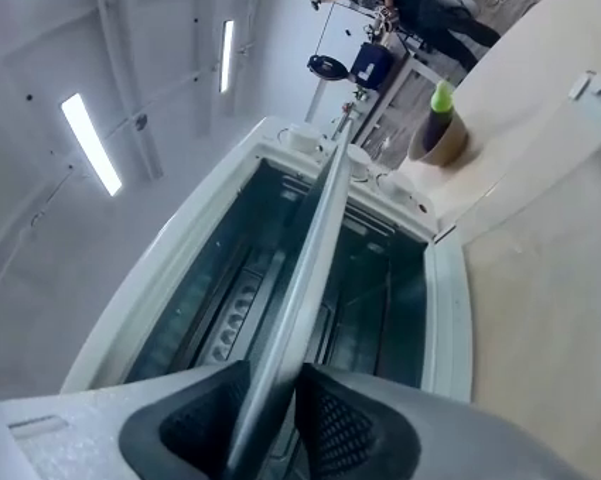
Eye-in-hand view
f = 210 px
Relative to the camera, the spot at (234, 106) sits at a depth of 4620 mm.
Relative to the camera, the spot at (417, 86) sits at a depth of 2515 mm.
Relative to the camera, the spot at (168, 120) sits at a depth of 3063 mm.
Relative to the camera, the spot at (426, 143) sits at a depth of 332 mm.
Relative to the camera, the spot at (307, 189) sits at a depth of 234 mm.
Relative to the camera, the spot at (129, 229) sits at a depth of 2781 mm.
